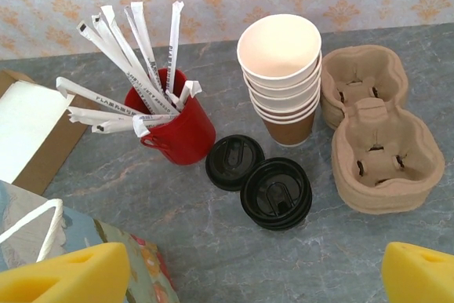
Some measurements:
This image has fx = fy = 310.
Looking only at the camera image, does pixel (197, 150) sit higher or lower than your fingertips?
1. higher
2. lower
1.
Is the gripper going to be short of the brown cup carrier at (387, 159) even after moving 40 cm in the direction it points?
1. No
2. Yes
1.
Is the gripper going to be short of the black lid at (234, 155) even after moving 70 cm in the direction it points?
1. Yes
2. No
2.
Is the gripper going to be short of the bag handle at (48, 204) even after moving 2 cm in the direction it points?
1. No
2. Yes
2.
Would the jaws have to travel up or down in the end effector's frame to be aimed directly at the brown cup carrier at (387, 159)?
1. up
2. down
2.
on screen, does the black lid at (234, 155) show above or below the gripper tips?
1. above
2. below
1.
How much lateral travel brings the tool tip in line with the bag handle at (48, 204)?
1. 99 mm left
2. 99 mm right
1.
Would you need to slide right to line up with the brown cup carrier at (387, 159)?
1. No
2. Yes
2.
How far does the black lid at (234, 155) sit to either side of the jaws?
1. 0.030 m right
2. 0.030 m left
2.
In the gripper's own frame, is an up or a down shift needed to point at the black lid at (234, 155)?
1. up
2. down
2.
